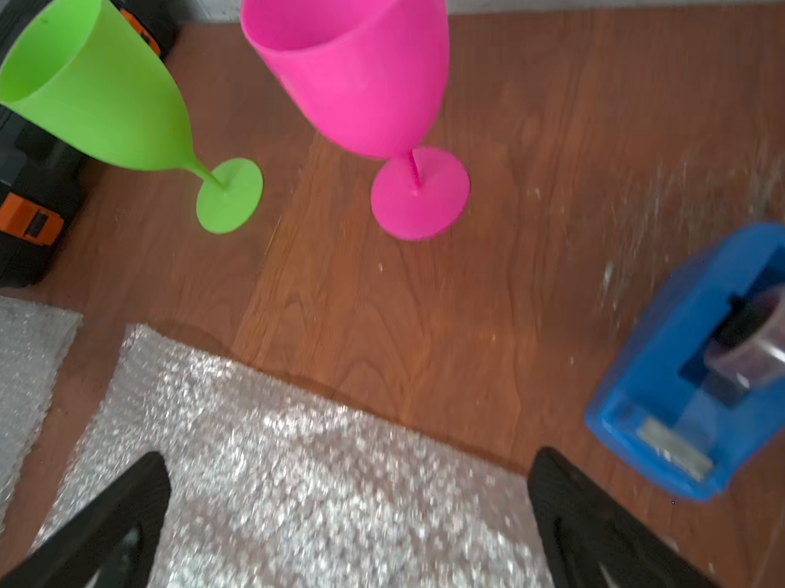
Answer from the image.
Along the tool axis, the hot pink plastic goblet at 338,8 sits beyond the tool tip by 15.9 cm.
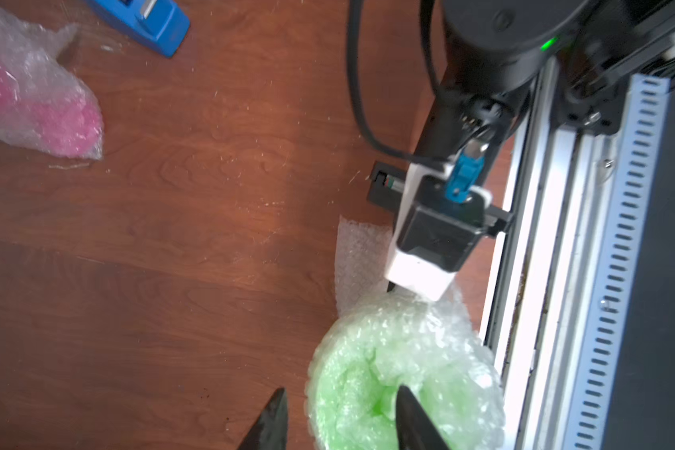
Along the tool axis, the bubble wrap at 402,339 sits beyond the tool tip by 4.1 cm.
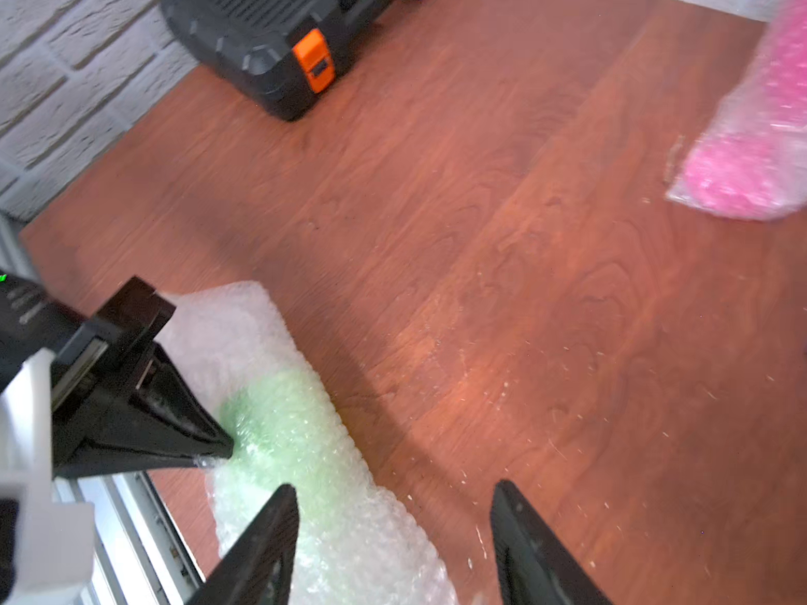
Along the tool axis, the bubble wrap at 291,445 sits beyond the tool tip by 11.8 cm.
